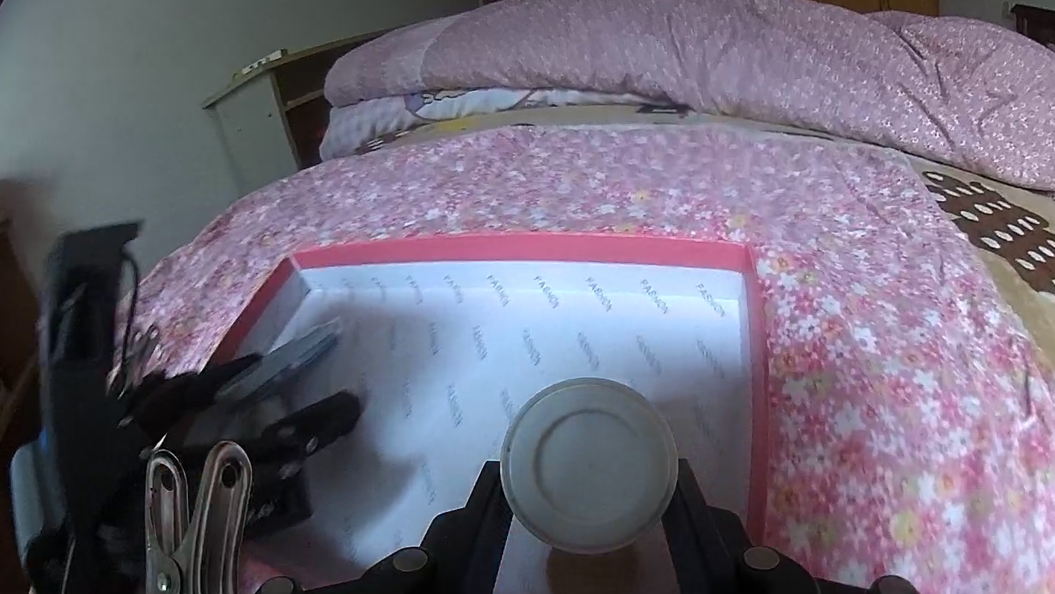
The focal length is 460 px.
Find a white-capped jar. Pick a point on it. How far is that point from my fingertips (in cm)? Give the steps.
Where the fingertips would meet: at (592, 480), depth ≈ 12.9 cm
White-capped jar: at (589, 466), depth ≈ 10.2 cm
Forward = object depth - fingertip depth = 10.2 - 12.9 = -2.7 cm
Right of the fingertips ≈ -0.1 cm
Down from the fingertips ≈ -1.1 cm
Distance = sqrt(forward^2 + right^2 + down^2) = sqrt((-2.7)^2 + (-0.1)^2 + (-1.1)^2) = 2.9 cm
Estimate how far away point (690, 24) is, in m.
0.56
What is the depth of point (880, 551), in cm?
12.7
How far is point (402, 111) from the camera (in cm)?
71.7
